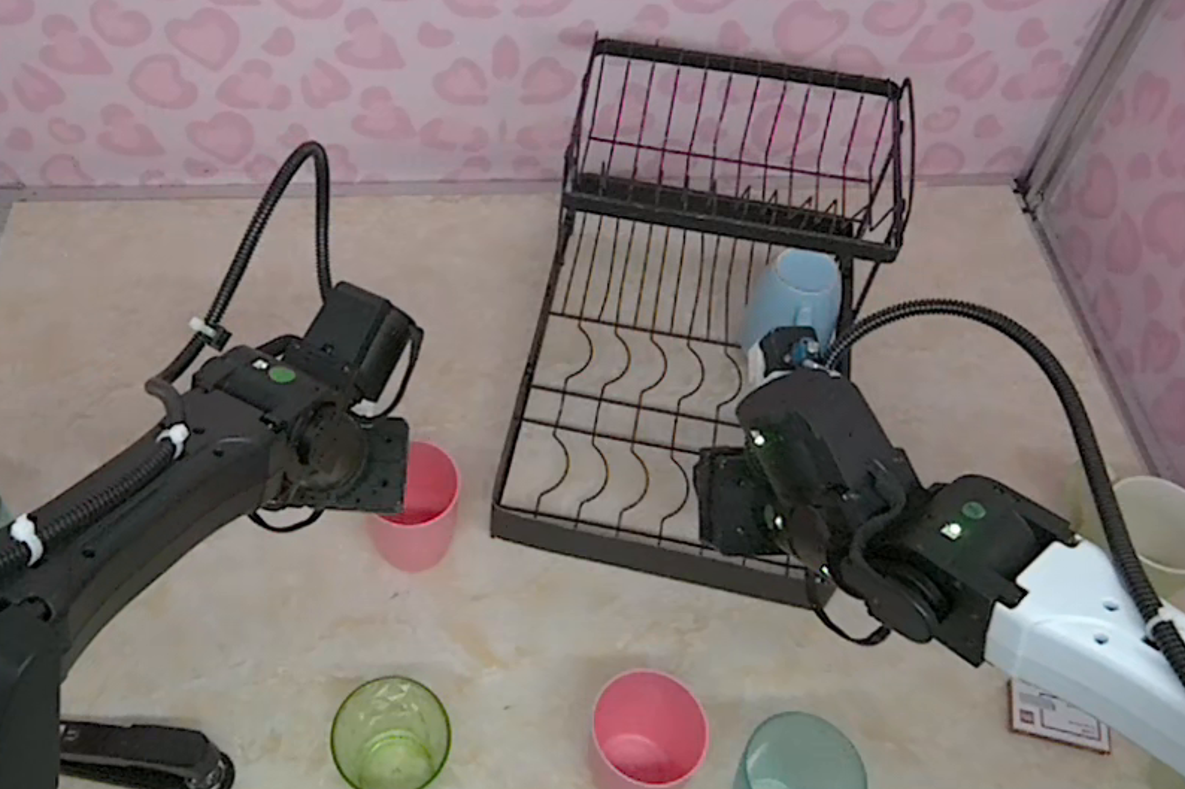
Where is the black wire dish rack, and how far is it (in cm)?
(732, 218), 87.0 cm
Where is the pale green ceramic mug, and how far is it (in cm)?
(1176, 536), 87.2 cm
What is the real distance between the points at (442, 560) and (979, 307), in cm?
48.1
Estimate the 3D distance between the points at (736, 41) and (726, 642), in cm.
58.5
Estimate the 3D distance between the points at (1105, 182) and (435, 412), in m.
0.743
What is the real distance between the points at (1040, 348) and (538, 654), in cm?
45.5
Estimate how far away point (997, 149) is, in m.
1.239
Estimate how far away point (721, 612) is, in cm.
92.2
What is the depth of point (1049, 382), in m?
0.637
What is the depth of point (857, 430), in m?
0.600
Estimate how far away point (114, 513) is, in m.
0.519
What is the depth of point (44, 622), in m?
0.463
